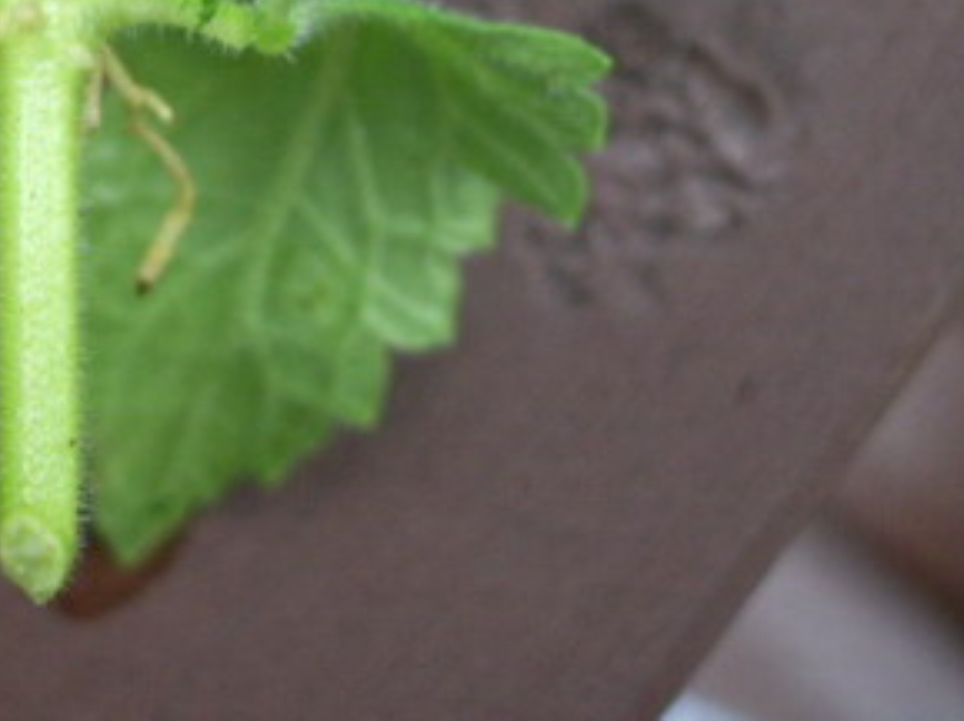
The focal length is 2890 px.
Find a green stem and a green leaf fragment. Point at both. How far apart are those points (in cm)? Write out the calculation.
Green stem: at (35, 302), depth ≈ 11.0 cm
Green leaf fragment: at (308, 235), depth ≈ 12.9 cm
Gap across the image ≈ 1.2 cm
Depth gap = 12.9 − 11.0 = 1.9 cm
Total distance = √(gap across the image² + depth gap²) = √(1.2² + 1.9²) = 2.2 cm
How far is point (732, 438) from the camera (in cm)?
13.1
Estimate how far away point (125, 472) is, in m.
0.130
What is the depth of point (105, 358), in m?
0.129
